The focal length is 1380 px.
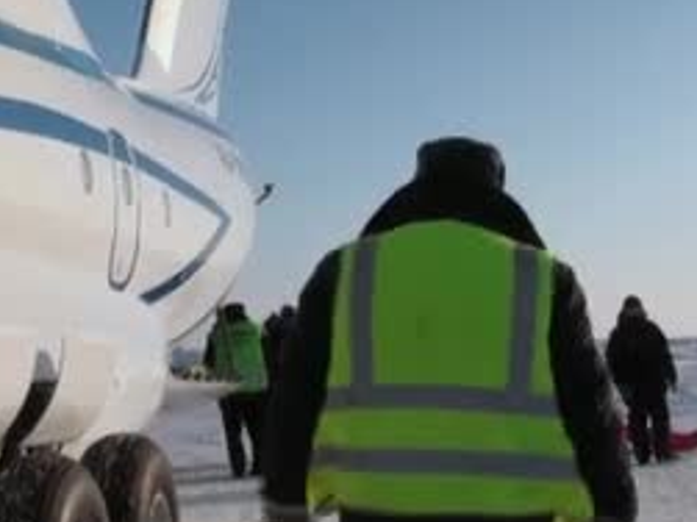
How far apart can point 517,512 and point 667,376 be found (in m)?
10.9

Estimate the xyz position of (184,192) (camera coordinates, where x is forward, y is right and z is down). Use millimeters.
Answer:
(7465, -887, -371)

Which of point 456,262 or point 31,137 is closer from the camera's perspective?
point 456,262

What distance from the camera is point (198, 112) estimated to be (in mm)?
8628

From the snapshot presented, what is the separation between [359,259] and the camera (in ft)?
9.07

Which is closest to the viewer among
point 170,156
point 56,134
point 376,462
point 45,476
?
point 376,462

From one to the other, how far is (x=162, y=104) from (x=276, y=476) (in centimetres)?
514

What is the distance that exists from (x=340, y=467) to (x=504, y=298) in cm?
47

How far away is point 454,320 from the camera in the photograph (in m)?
2.68

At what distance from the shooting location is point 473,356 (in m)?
2.68

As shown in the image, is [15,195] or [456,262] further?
[15,195]

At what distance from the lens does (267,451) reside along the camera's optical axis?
290 centimetres

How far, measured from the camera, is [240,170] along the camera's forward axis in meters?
9.04

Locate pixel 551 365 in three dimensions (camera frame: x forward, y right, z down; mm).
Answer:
(2761, 392, 205)

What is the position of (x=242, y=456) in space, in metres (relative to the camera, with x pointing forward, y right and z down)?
(12.28, -0.94, 1.75)

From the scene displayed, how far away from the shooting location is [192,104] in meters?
9.10

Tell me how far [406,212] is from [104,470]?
10.3 feet

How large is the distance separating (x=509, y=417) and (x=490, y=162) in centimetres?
54

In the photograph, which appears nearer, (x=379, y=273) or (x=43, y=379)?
(x=379, y=273)

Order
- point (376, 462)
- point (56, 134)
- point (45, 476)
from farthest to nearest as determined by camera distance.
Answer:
point (56, 134), point (45, 476), point (376, 462)

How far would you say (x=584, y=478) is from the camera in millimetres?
2799

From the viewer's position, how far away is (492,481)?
2.66m

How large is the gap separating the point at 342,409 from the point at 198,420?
17910mm
